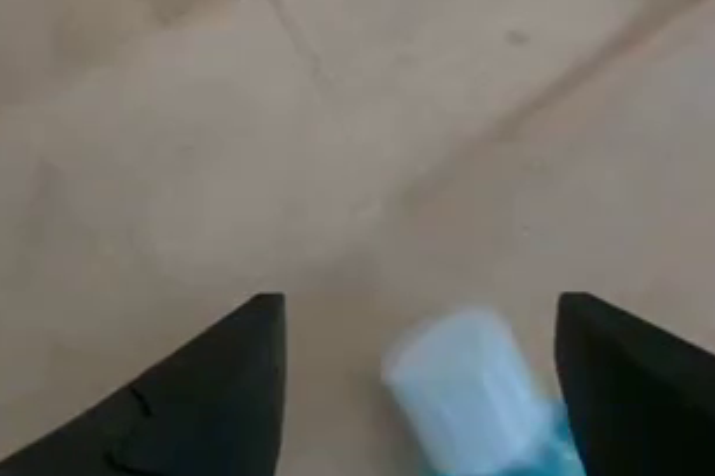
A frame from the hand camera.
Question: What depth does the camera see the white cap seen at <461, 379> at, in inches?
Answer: Approximately 4.8 inches.

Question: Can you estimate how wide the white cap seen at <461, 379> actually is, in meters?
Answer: Around 0.021 meters across.

